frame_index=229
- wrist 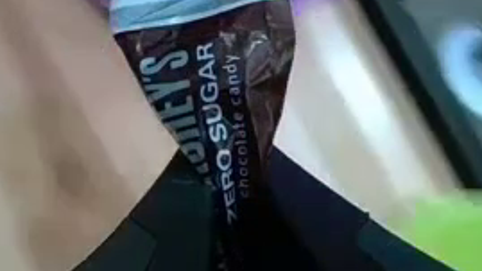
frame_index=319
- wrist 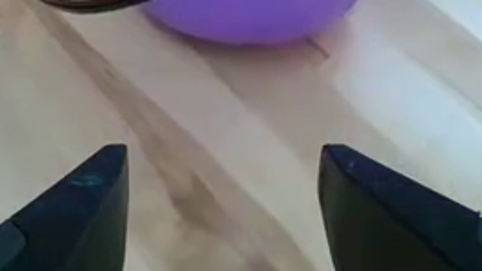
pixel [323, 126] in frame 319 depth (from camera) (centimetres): 30
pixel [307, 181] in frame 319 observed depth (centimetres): 29
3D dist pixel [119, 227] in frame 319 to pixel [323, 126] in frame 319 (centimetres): 22
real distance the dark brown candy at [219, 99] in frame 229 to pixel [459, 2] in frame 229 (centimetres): 200
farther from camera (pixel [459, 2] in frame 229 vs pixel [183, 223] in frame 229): pixel [459, 2] in frame 229
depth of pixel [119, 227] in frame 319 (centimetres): 9
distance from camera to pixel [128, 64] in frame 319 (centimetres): 31
